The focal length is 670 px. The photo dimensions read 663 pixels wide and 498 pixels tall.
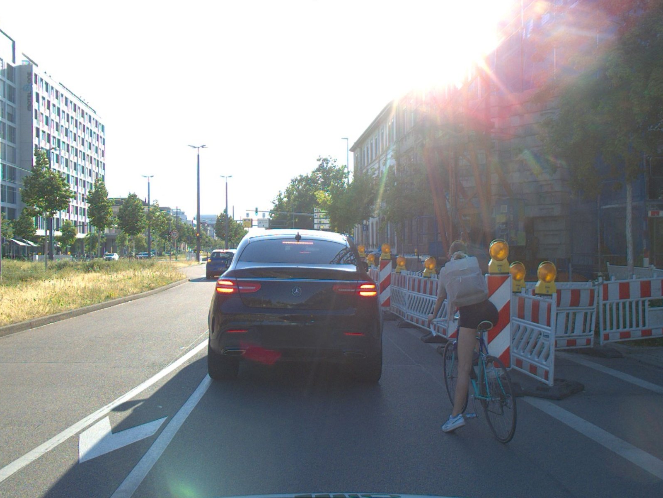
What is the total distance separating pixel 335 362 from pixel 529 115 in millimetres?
10954

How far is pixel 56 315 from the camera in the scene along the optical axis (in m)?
13.3

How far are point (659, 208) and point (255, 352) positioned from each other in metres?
11.9

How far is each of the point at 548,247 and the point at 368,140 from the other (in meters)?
49.7

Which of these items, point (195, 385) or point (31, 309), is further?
point (31, 309)

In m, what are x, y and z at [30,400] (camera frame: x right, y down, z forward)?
(-3.01, 1.44, 6.61)

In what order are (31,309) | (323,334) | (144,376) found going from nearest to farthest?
(323,334), (144,376), (31,309)

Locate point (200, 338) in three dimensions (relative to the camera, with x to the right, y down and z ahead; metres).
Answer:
(-2.21, 1.44, 11.23)

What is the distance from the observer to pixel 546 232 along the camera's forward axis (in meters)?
16.6

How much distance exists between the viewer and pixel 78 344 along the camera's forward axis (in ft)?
33.4

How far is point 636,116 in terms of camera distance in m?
11.1

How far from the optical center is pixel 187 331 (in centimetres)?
1205

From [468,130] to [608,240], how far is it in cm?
511

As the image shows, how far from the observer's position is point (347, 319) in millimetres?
6944

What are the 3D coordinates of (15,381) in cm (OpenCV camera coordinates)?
(-360, 144, 754)

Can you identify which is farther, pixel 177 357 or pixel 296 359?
pixel 177 357

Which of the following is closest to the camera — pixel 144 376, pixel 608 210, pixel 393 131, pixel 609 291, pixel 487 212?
pixel 144 376

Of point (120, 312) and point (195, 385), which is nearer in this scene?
point (195, 385)

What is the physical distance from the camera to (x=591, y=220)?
17965mm

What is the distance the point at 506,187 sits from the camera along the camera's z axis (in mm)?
15927

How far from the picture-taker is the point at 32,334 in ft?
37.3

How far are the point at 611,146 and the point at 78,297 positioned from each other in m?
13.2

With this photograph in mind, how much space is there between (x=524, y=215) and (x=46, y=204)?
22.8 metres
